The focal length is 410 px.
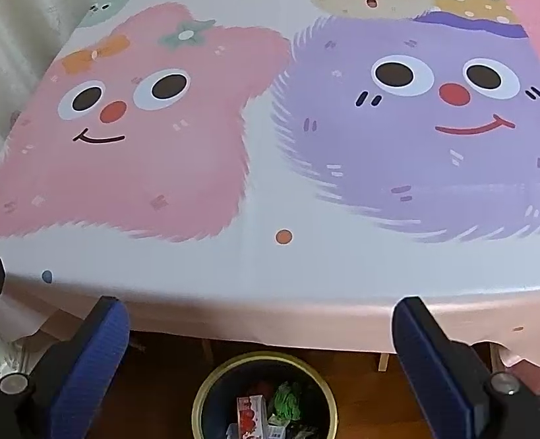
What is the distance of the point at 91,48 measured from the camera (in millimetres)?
519

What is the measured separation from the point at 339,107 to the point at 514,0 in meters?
0.649

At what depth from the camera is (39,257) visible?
13.68 inches

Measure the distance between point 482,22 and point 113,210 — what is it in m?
0.485

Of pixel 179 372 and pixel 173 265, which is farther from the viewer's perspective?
pixel 179 372

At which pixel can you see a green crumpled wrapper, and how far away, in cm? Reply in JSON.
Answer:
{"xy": [287, 399], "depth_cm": 73.6}

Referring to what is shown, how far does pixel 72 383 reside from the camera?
84 millimetres

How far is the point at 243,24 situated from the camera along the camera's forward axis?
47.6 centimetres

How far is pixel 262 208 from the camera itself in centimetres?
33.4

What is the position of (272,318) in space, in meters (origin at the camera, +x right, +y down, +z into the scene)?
(0.002, 0.077, 0.309)

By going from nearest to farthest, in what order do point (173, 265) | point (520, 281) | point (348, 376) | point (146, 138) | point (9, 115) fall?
point (520, 281) → point (173, 265) → point (146, 138) → point (9, 115) → point (348, 376)

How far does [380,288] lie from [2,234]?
1.250 feet

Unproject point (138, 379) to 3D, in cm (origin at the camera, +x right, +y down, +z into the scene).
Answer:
(-31.8, 39.4, 89.6)

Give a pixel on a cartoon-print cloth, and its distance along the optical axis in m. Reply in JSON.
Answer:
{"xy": [273, 117], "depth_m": 0.382}

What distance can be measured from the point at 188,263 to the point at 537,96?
0.385m

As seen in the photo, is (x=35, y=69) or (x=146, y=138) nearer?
(x=146, y=138)

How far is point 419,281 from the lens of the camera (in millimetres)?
281

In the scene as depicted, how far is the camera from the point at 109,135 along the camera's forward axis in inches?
16.19

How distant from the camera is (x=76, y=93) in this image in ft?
1.526
